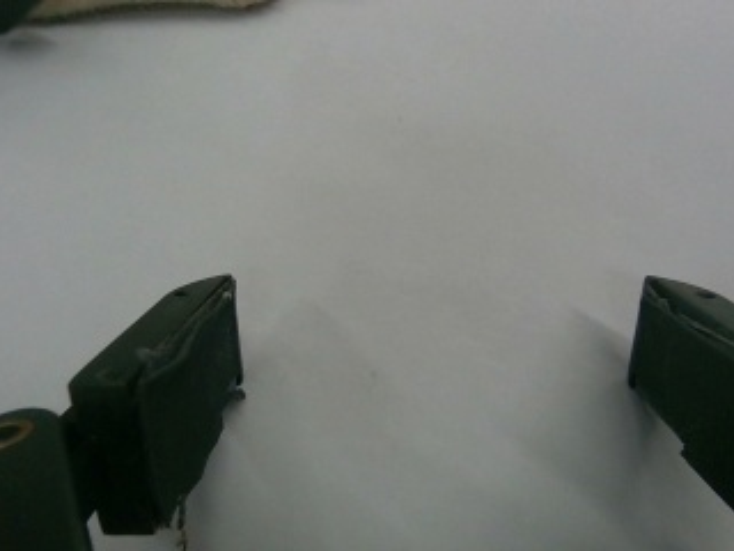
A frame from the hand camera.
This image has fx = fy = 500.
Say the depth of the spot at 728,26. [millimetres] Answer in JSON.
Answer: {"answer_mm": 155}
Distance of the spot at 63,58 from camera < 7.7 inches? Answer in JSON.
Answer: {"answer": true}
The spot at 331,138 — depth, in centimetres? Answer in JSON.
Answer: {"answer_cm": 13.4}
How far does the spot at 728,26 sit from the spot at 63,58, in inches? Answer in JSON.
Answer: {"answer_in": 8.3}
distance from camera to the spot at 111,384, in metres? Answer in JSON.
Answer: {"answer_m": 0.060}
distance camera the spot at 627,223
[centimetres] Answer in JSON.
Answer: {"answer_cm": 11.9}
